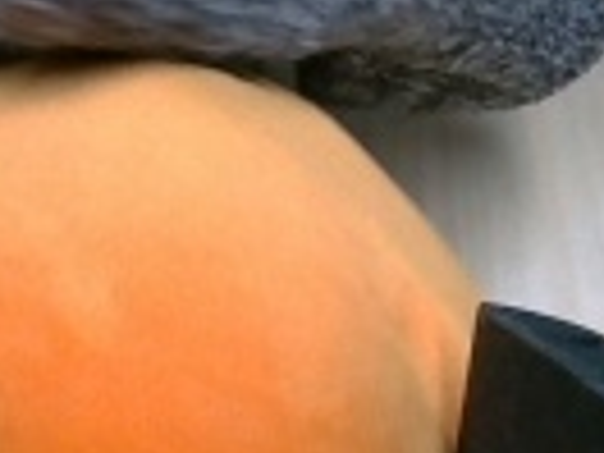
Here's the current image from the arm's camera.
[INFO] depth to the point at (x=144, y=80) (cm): 11.4
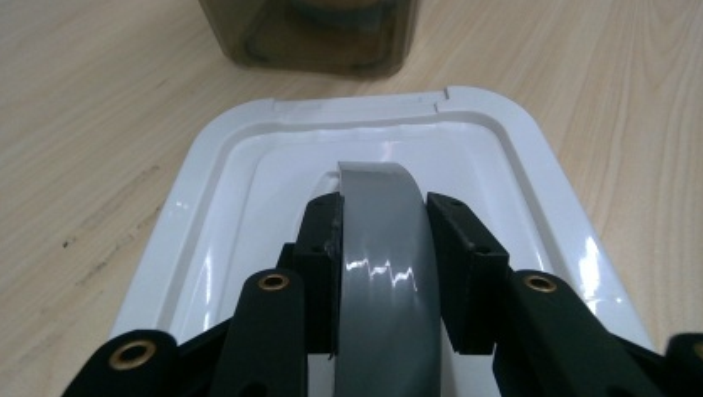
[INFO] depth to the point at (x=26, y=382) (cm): 13.4
